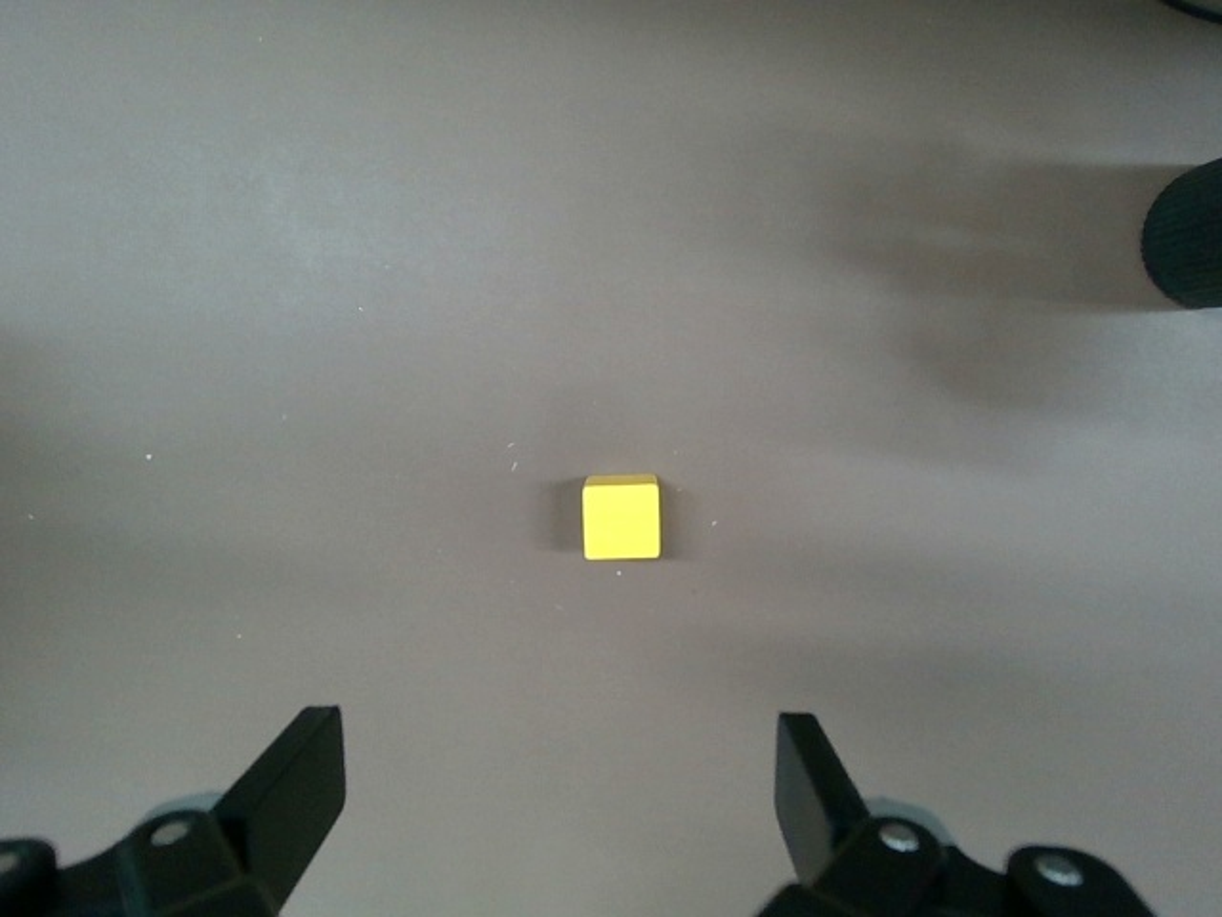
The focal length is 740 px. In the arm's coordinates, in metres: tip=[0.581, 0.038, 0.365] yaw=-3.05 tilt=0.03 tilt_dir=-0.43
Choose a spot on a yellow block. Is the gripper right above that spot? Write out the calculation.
Yellow block: pixel (621, 518)
Spot straight below the gripper: (609, 504)
Gap right in the image ≈ 0.008 m
Gap up in the image ≈ -0.010 m
Image right, in the arm's axes = (cos(yaw), sin(yaw)) = (cos(-3.05), sin(-3.05)) = (-0.996, -0.091)
Image up, in the arm's axes = (-sin(yaw), cos(yaw)) = (0.091, -0.996)
Move = gap right × image right + gap up × image up = 0.008 × (-0.996, -0.091) + (-0.010) × (0.091, -0.996) = (-0.009, 0.009) m
Goal = tip + move = (0.581, 0.038) + (-0.009, 0.009) = (0.572, 0.047) m
Distance to move = √((-0.009)² + 0.009²) = 0.013 m
Lined up (within 0.02 m)? 0.013 < 0.02, so yes
